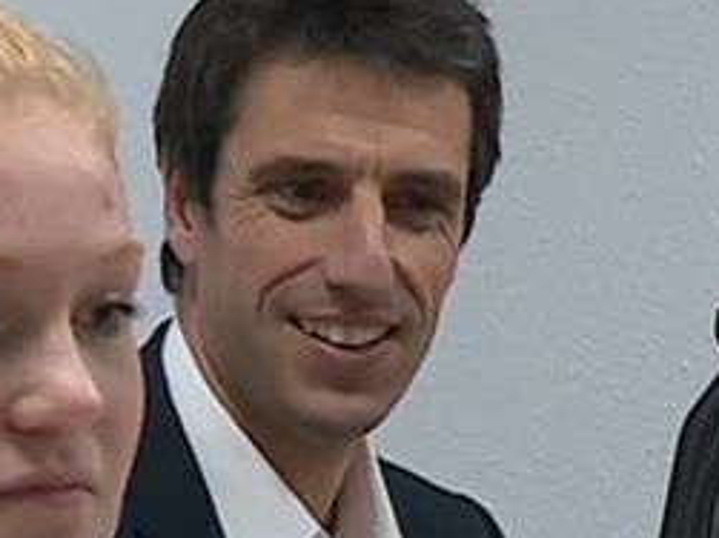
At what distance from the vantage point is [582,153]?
5.88ft

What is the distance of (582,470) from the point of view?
1623mm

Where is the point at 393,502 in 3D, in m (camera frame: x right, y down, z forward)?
(0.02, 0.14, 1.40)

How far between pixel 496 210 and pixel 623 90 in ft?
0.44

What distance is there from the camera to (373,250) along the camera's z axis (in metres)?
1.34

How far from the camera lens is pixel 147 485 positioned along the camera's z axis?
1.25 m

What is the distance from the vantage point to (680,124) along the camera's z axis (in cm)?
169

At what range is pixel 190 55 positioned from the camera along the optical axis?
1407 mm

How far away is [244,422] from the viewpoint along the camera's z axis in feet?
4.40

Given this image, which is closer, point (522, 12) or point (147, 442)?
point (147, 442)

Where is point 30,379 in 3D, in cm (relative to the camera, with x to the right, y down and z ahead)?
(-12, 4, 86)

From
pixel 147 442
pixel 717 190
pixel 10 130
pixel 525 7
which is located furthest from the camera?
pixel 525 7

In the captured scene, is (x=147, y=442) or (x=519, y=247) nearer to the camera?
(x=147, y=442)

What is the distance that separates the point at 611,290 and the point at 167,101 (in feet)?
1.39

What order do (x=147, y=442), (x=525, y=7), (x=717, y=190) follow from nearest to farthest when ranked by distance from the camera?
(x=147, y=442) → (x=717, y=190) → (x=525, y=7)

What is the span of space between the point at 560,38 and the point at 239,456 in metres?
0.66

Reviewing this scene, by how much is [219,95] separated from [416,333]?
187mm

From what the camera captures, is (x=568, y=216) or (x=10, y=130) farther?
(x=568, y=216)

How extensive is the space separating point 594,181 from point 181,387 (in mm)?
559

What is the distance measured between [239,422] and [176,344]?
0.06 metres

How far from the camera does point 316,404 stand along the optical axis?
132 cm

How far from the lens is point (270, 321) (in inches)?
52.0

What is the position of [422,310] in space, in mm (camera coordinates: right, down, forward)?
(37, 25, 1362)
